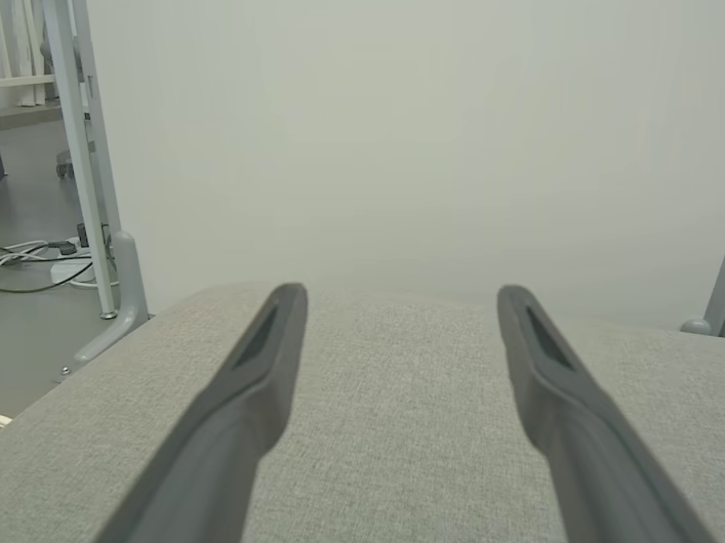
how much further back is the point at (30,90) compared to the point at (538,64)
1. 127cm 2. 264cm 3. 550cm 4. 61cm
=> 2.
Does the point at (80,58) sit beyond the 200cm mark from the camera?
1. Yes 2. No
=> 2.
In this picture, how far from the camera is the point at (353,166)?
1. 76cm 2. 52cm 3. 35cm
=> 1.
